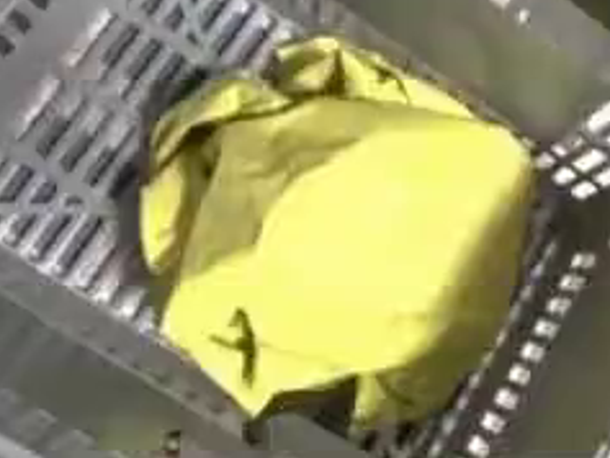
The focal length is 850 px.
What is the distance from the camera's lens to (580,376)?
1.399 ft

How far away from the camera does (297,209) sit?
446 mm

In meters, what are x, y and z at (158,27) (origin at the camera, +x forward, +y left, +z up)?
(0.563, 0.088, 0.127)

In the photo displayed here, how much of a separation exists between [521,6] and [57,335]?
0.296 m

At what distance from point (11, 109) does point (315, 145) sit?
19.7 cm

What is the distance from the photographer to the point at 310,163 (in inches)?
17.75

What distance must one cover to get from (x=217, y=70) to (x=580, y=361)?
0.945 feet

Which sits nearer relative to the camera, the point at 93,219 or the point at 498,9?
the point at 498,9

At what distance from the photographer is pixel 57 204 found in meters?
0.554

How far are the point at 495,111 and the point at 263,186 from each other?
0.141 metres

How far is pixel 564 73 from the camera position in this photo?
0.407 metres

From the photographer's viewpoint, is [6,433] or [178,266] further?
[178,266]

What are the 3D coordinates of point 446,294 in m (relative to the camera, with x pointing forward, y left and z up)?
(0.469, -0.079, -0.037)

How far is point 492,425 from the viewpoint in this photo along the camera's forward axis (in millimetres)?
488

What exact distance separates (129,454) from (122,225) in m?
0.196

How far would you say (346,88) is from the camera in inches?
19.41

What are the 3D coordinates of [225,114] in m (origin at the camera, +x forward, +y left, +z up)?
(0.486, 0.041, 0.063)

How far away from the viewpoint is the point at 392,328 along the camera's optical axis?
46.4 centimetres

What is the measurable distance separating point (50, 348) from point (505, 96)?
0.885ft

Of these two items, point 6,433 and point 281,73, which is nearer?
point 6,433

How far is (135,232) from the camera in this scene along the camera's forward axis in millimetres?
551
